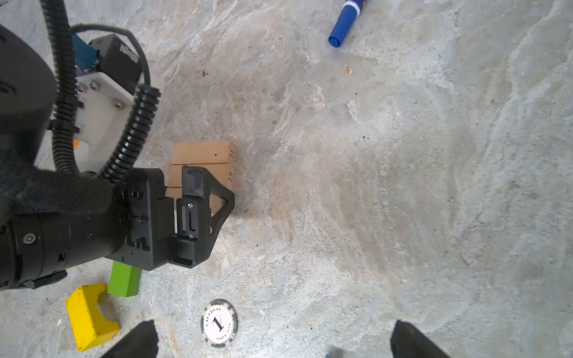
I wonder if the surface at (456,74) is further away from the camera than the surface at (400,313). Yes.
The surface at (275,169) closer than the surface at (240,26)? Yes.
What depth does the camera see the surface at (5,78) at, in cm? Roughly 7.0 centimeters from the viewpoint.
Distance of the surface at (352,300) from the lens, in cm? It's about 20.1 centimeters away.
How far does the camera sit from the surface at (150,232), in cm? Maybe 15.0 centimeters.
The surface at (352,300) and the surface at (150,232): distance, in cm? About 16.6 centimeters.
